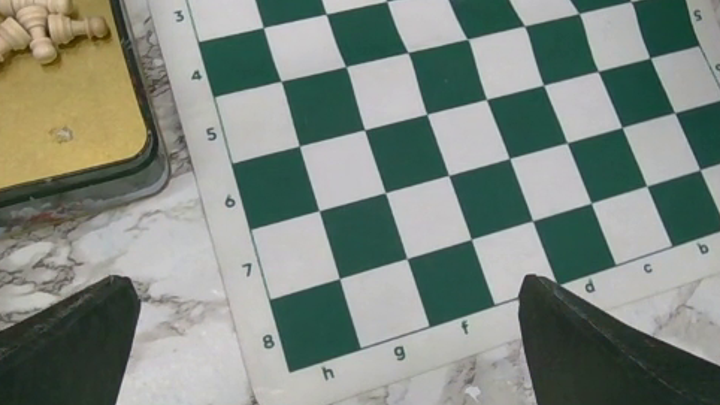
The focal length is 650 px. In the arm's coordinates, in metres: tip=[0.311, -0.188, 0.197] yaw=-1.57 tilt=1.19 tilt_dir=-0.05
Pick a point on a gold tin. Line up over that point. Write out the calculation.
Gold tin: pixel (27, 144)
Where the gripper would land: (292, 360)
Gap right in the image ≈ -0.137 m
Gap up in the image ≈ 0.105 m
Image right, in the arm's axes = (cos(yaw), sin(yaw)) = (cos(-1.57), sin(-1.57)) = (0.001, -1.000)
Image up, in the arm's axes = (-sin(yaw), cos(yaw)) = (1.000, 0.001)
Move = gap right * image right + gap up * image up = -0.137 * (0.001, -1.000) + 0.105 * (1.000, 0.001) = (0.105, 0.137) m
Target = tip + move = (0.311, -0.188) + (0.105, 0.137) = (0.416, -0.051) m
Distance to move = sqrt(0.105^2 + 0.137^2) = 0.173 m
Already lined up (within 0.02 m)? 0.173 >= 0.02, so no
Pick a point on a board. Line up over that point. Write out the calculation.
Board: pixel (471, 124)
Where the gripper would land: (292, 360)
Gap right in the image ≈ 0.097 m
Gap up in the image ≈ 0.130 m
Image right, in the arm's axes = (cos(yaw), sin(yaw)) = (cos(-1.57), sin(-1.57)) = (0.001, -1.000)
Image up, in the arm's axes = (-sin(yaw), cos(yaw)) = (1.000, 0.001)
Move = gap right * image right + gap up * image up = 0.097 * (0.001, -1.000) + 0.130 * (1.000, 0.001) = (0.130, -0.097) m
Target = tip + move = (0.311, -0.188) + (0.130, -0.097) = (0.441, -0.285) m
Distance to move = sqrt(0.130^2 + (-0.097)^2) = 0.162 m
Already lined up (within 0.02 m)? 0.162 >= 0.02, so no
